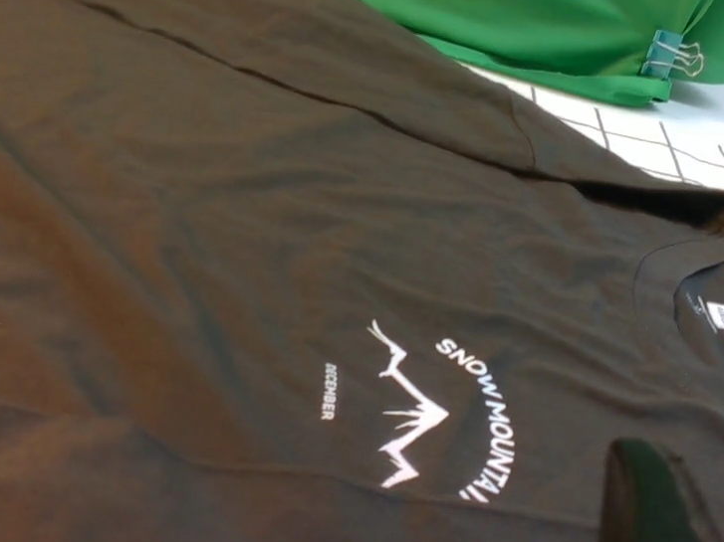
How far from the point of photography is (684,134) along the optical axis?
638 millimetres

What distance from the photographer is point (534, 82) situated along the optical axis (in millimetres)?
642

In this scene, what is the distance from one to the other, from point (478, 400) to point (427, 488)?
55 millimetres

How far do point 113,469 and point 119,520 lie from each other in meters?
0.017

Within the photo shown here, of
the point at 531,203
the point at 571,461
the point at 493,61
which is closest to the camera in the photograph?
the point at 571,461

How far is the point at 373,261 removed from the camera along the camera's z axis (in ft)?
1.324

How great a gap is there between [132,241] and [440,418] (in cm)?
14.1

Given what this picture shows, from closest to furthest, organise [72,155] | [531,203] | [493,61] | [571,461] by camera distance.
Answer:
1. [571,461]
2. [72,155]
3. [531,203]
4. [493,61]

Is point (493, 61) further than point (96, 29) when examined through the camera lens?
Yes

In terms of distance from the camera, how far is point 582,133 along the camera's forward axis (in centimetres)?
59.3

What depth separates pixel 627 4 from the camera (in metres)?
0.628

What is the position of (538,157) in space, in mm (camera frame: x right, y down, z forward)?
(103, -66, 522)

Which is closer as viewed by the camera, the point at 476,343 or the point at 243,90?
the point at 476,343

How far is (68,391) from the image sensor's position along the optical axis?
0.947 feet

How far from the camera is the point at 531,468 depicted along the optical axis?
1.066ft

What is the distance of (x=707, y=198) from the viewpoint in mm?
516

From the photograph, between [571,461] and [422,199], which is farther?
[422,199]

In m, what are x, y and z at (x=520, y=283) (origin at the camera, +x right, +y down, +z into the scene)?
(0.075, 0.006, 0.422)

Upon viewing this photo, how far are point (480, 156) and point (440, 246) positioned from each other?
0.347ft

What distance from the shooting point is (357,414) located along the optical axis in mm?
323

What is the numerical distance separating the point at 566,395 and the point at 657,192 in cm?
20.2

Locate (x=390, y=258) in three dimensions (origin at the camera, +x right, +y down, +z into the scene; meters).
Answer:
(0.013, -0.006, 0.409)

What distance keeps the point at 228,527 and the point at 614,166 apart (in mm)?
355
